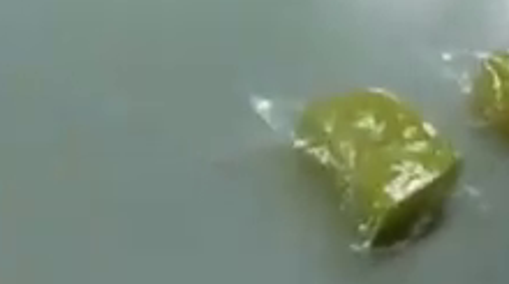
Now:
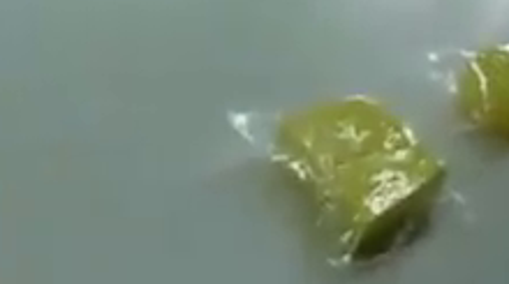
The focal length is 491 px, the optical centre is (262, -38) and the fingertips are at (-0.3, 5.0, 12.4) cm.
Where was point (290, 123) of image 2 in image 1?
[313, 110]
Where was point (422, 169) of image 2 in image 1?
[439, 160]
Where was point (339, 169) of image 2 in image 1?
[359, 157]
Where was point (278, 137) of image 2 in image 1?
[300, 124]
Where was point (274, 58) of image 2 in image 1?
[290, 52]
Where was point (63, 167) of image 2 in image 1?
[75, 153]
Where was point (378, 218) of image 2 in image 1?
[399, 204]
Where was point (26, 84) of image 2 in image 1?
[39, 69]
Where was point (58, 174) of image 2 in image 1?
[70, 160]
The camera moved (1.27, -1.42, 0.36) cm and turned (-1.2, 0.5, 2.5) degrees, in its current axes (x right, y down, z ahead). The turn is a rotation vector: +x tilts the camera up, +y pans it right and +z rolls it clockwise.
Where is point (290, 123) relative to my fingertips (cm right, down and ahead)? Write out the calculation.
In image 1: (313, 110)
Lens distortion: small
Corrected for the turn = (313, 110) rotated by (1.2, -0.5, -2.5) degrees = (315, 96)
Disparity in y = 96 - 123 = -27 px
Pixels from centre = 96 - (-38) = 134 px
Depth = (focal length · move down - pixels from centre · move ahead) / disparity = (491 · (-1.42) - 134 · 0.36) / (-27) = (-697.22 - 48.24) / (-27) = -745.46 / (-27) = 27.6 cm
Right of the camera ≈ 1.6 cm
Down from the camera ≈ 9.5 cm
From the fingertips = (right, down, depth) - fingertips = (1.6, 9.5, 27.6) - (-0.3, 5.0, 12.4) = (1.9, 4.5, 15.2) cm
Would the fingertips close on that exact spot? no
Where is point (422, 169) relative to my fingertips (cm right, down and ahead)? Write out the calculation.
In image 1: (439, 160)
Lens distortion: large, but it has little effect on this depth
Corrected for the turn = (439, 160) rotated by (1.2, -0.5, -2.5) degrees = (441, 140)
Disparity in y = 140 - 169 = -29 px
Pixels from centre = 140 - (-38) = 178 px
Depth = (focal length · move down - pixels from centre · move ahead) / disparity = (491 · (-1.42) - 178 · 0.36) / (-29) = (-697.22 - 64.08) / (-29) = -761.3 / (-29) = 26.3 cm
Right of the camera ≈ 9.5 cm
Down from the camera ≈ 12.4 cm
From the fingertips = (right, down, depth) - fingertips = (9.5, 12.4, 26.3) - (-0.3, 5.0, 12.4) = (9.8, 7.4, 13.9) cm
Would the fingertips close on that exact spot? no
